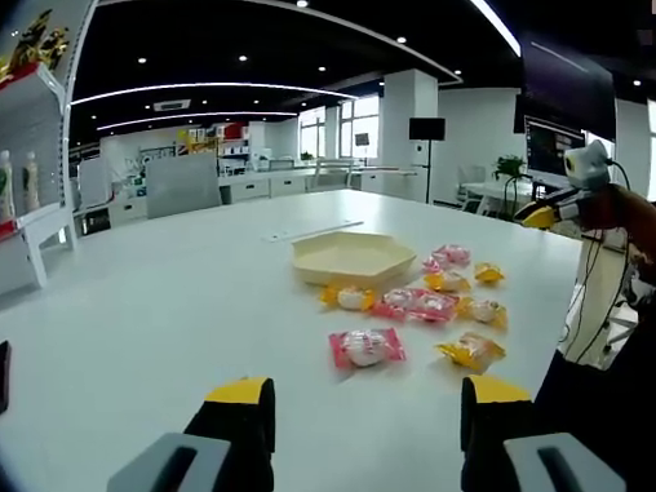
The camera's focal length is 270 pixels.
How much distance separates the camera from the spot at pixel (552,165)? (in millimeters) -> 767 mm.
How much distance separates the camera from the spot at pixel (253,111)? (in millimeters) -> 6231 mm.
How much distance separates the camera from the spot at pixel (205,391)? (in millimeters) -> 206 mm.
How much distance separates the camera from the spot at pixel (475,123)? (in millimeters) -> 4204 mm.
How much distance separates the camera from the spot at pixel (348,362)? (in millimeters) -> 236 mm.
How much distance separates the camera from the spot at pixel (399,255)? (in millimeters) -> 468 mm.
